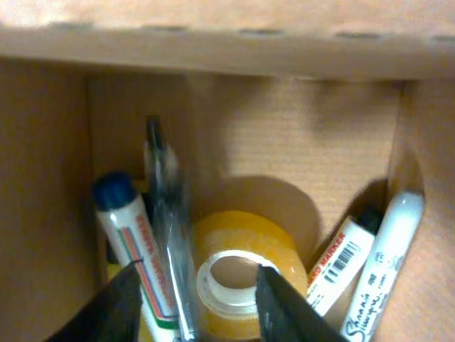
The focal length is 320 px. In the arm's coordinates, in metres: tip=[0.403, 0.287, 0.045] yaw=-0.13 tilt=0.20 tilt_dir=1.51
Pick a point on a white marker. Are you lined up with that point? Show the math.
White marker: at (391, 253)
Going straight down, the gripper lands at: (201, 226)
Gap right in the picture ≈ 0.072 m
Gap up in the picture ≈ -0.006 m
Picture right, in the arm's axes = (cos(yaw), sin(yaw)) = (cos(-0.13), sin(-0.13)) = (0.992, -0.130)
Picture up, in the arm's axes = (-sin(yaw), cos(yaw)) = (0.130, 0.992)
Move = gap right × picture right + gap up × picture up = 0.072 × (0.992, -0.130) + (-0.006) × (0.130, 0.992) = (0.071, -0.015) m
Goal = tip + move = (0.403, 0.287) + (0.071, -0.015) = (0.474, 0.272) m
Length of the move = √(0.071² + (-0.015)²) = 0.073 m
Lined up (within 0.02 m)? 0.073 ≥ 0.02, so no
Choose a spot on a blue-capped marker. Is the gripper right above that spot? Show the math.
Blue-capped marker: at (123, 246)
Going straight down, the gripper lands at: (201, 226)
Gap right in the picture ≈ -0.029 m
Gap up in the picture ≈ -0.002 m
Picture right, in the arm's axes = (cos(yaw), sin(yaw)) = (cos(-0.13), sin(-0.13)) = (0.992, -0.130)
Picture up, in the arm's axes = (-sin(yaw), cos(yaw)) = (0.130, 0.992)
Move = gap right × picture right + gap up × picture up = -0.029 × (0.992, -0.130) + (-0.002) × (0.130, 0.992) = (-0.029, 0.002) m
Goal = tip + move = (0.403, 0.287) + (-0.029, 0.002) = (0.374, 0.289) m
Length of the move = √((-0.029)² + 0.002²) = 0.029 m
Lined up (within 0.02 m)? 0.029 ≥ 0.02, so no
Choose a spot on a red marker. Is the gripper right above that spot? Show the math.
Red marker: at (345, 259)
Going straight down, the gripper lands at: (201, 226)
Gap right in the picture ≈ 0.060 m
Gap up in the picture ≈ -0.014 m
Picture right, in the arm's axes = (cos(yaw), sin(yaw)) = (cos(-0.13), sin(-0.13)) = (0.992, -0.130)
Picture up, in the arm's axes = (-sin(yaw), cos(yaw)) = (0.130, 0.992)
Move = gap right × picture right + gap up × picture up = 0.060 × (0.992, -0.130) + (-0.014) × (0.130, 0.992) = (0.058, -0.022) m
Goal = tip + move = (0.403, 0.287) + (0.058, -0.022) = (0.461, 0.265) m
Length of the move = √(0.058² + (-0.022)²) = 0.062 m
Lined up (within 0.02 m)? 0.062 ≥ 0.02, so no
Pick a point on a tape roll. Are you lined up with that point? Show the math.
Tape roll: at (242, 269)
Going straight down, the gripper lands at: (201, 226)
Gap right in the picture ≈ 0.019 m
Gap up in the picture ≈ -0.028 m
Picture right, in the arm's axes = (cos(yaw), sin(yaw)) = (cos(-0.13), sin(-0.13)) = (0.992, -0.130)
Picture up, in the arm's axes = (-sin(yaw), cos(yaw)) = (0.130, 0.992)
Move = gap right × picture right + gap up × picture up = 0.019 × (0.992, -0.130) + (-0.028) × (0.130, 0.992) = (0.015, -0.030) m
Goal = tip + move = (0.403, 0.287) + (0.015, -0.030) = (0.418, 0.257) m
Length of the move = √(0.015² + (-0.030)²) = 0.034 m
Lined up (within 0.02 m)? 0.034 ≥ 0.02, so no
